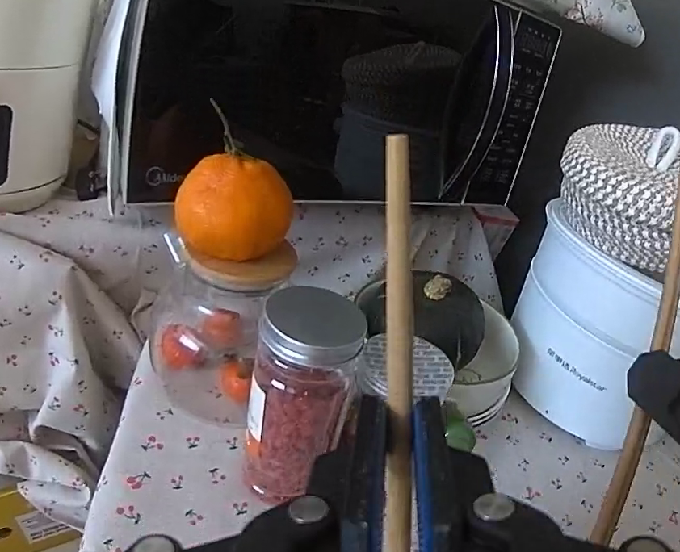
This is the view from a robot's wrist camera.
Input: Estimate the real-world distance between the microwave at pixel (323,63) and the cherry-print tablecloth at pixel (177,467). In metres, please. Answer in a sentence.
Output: As the crow flies, the microwave at pixel (323,63) to the cherry-print tablecloth at pixel (177,467) is 0.347 metres.
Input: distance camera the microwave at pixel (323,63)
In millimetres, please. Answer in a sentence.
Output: The camera is separated from the microwave at pixel (323,63) by 410 millimetres.
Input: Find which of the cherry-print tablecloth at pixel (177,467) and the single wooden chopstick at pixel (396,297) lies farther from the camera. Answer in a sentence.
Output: Between the cherry-print tablecloth at pixel (177,467) and the single wooden chopstick at pixel (396,297), the more distant from the lens is the cherry-print tablecloth.
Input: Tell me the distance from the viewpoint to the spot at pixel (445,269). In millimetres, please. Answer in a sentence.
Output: The spot at pixel (445,269) sits 667 millimetres from the camera.
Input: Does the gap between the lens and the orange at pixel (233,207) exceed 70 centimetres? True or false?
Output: False
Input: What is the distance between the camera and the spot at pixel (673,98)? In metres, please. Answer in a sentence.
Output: Looking through the camera, the spot at pixel (673,98) is about 0.525 metres away.
